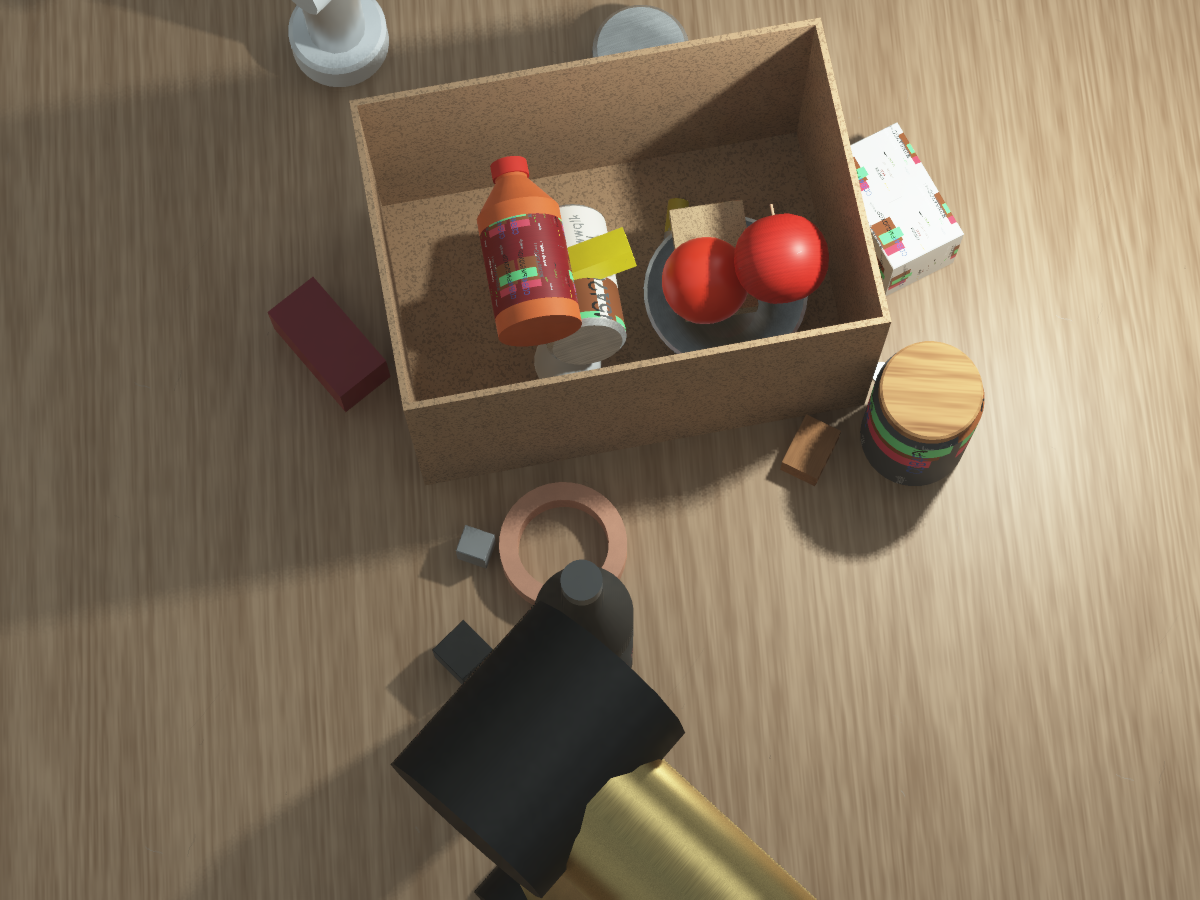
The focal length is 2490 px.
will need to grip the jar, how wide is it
0.09 metres.
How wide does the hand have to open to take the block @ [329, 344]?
0.05 metres.
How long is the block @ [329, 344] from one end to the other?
0.11 metres.
